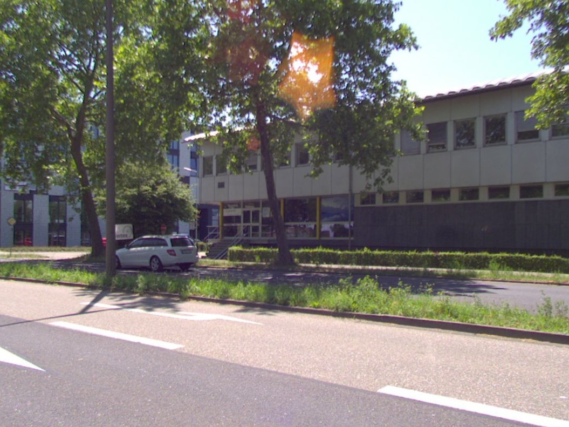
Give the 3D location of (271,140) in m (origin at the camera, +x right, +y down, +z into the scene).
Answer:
(-0.63, -3.33, 25.38)

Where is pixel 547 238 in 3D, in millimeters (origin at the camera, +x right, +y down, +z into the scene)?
(12312, 1161, 25938)

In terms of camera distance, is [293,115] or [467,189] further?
[467,189]

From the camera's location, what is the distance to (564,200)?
2556 cm

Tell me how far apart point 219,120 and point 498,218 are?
1456 cm

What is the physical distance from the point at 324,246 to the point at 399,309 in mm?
24621

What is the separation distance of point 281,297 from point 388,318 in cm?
251

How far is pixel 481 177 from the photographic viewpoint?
90.1 feet

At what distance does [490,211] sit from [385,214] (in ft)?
19.2

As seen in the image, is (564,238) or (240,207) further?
(240,207)

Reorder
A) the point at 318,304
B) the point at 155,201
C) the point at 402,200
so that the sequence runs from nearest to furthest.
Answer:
1. the point at 318,304
2. the point at 402,200
3. the point at 155,201

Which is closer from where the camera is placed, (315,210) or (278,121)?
(278,121)

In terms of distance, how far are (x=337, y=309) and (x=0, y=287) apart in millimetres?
10974

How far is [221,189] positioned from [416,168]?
15.3 metres

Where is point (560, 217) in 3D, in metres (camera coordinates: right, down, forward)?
(12.75, 0.19, 25.65)

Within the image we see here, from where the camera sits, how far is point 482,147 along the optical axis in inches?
1085

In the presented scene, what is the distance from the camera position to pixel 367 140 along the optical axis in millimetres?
19932

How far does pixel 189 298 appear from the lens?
12.1 m

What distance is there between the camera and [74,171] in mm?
36232

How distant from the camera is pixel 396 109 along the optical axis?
22012 millimetres

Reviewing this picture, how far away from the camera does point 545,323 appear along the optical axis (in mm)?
7933

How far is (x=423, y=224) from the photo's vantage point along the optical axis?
2988 centimetres

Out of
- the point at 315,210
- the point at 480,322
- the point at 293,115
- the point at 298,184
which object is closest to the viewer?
the point at 480,322
